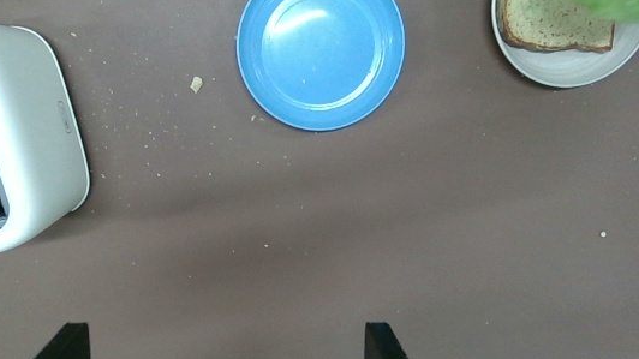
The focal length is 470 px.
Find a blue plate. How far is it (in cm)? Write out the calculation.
Position in the image: (320, 42)
Opposite edges: (237, 44), (404, 44)
Span in pixels = 404 - 237 = 167 px
True span ≈ 19.8 cm
Depth = focal length × true span / span in pixels = 470 × 19.8 / 167 = 55.7 cm
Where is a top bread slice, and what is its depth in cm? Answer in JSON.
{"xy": [538, 18], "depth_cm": 55.0}
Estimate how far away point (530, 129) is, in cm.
59.4
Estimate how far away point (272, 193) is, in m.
0.599
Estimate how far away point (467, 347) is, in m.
0.645
